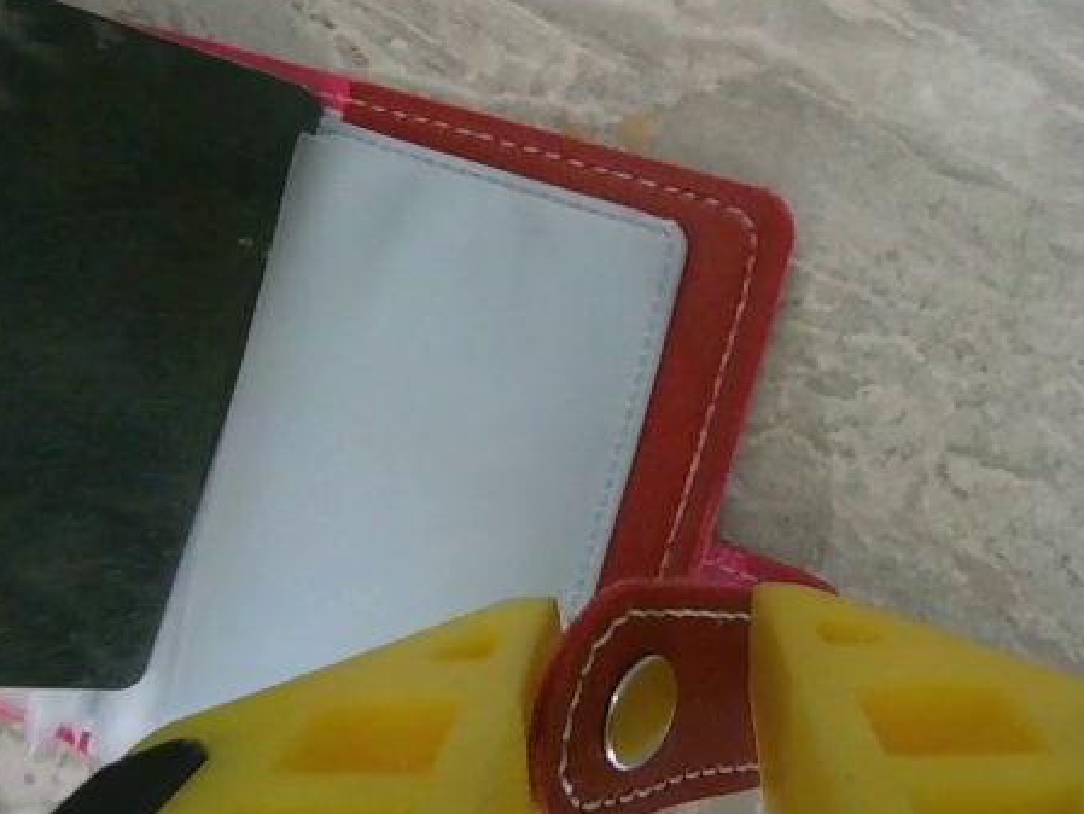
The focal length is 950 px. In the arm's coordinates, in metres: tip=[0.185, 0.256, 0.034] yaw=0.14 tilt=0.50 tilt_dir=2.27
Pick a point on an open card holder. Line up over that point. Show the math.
Open card holder: pixel (720, 303)
Going straight down, the gripper lands at: (656, 636)
Gap right in the picture ≈ 0.004 m
Gap up in the picture ≈ 0.032 m
Picture right, in the arm's axes = (cos(yaw), sin(yaw)) = (cos(0.14), sin(0.14)) = (0.990, 0.140)
Picture up, in the arm's axes = (-sin(yaw), cos(yaw)) = (-0.140, 0.990)
Move = gap right × picture right + gap up × picture up = 0.004 × (0.990, 0.140) + 0.032 × (-0.140, 0.990) = (-0.001, 0.032) m
Target = tip + move = (0.185, 0.256) + (-0.001, 0.032) = (0.184, 0.288) m
Distance to move = √((-0.001)² + 0.032²) = 0.032 m
Lined up already (within 0.02 m)? 0.032 ≥ 0.02, so no
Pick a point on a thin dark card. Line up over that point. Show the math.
Thin dark card: pixel (88, 351)
Going straight down, the gripper lands at: (656, 636)
Gap right in the picture ≈ -0.072 m
Gap up in the picture ≈ 0.027 m
Picture right, in the arm's axes = (cos(yaw), sin(yaw)) = (cos(0.14), sin(0.14)) = (0.990, 0.140)
Picture up, in the arm's axes = (-sin(yaw), cos(yaw)) = (-0.140, 0.990)
Move = gap right × picture right + gap up × picture up = -0.072 × (0.990, 0.140) + 0.027 × (-0.140, 0.990) = (-0.075, 0.017) m
Target = tip + move = (0.185, 0.256) + (-0.075, 0.017) = (0.110, 0.273) m
Distance to move = √((-0.075)² + 0.017²) = 0.077 m
Lined up already (within 0.02 m)? 0.077 ≥ 0.02, so no
